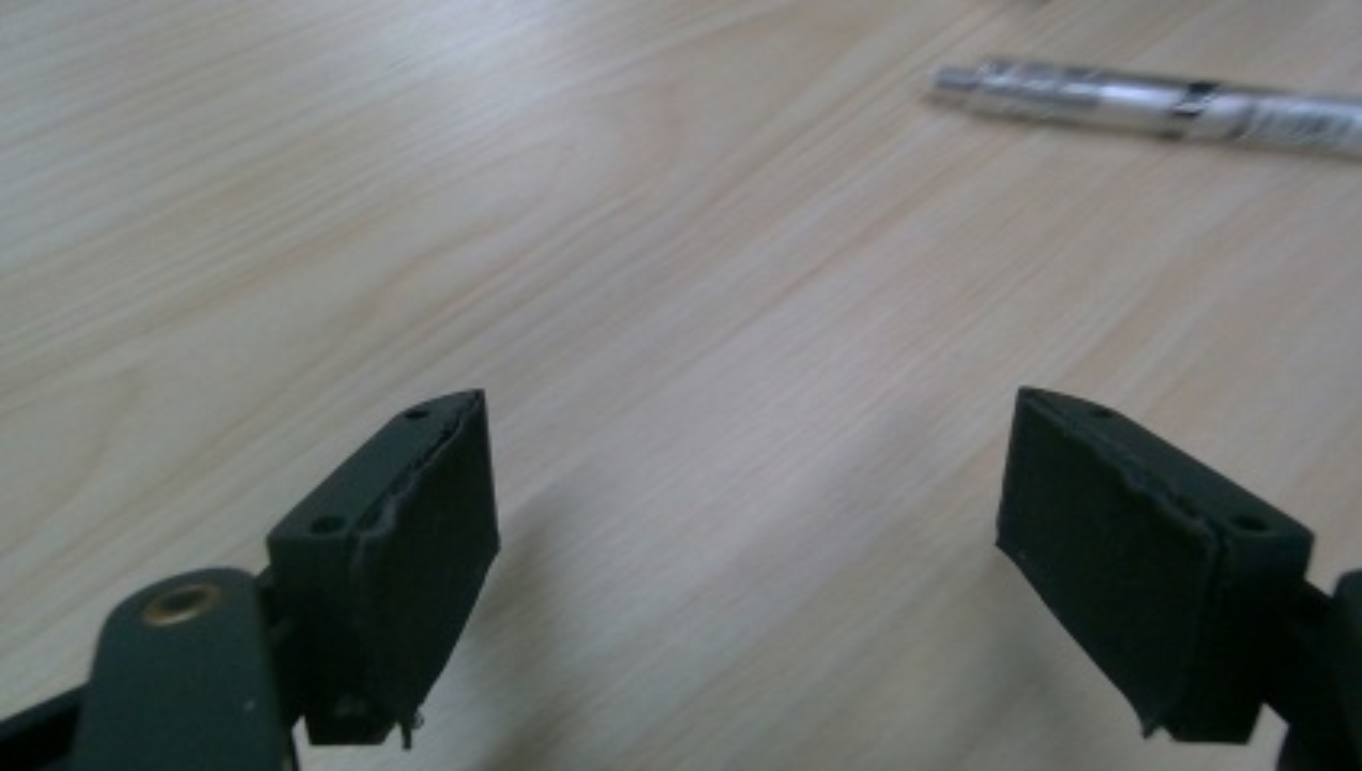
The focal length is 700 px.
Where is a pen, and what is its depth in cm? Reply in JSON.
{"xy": [1212, 110], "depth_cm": 15.5}
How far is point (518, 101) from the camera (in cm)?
16.5
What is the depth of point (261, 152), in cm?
15.7
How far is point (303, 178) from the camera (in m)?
0.153
